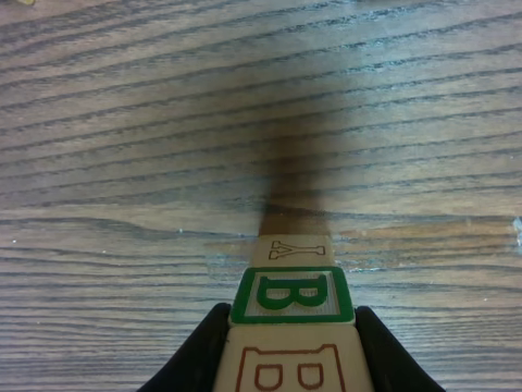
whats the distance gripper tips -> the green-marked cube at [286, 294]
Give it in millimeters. 11 mm
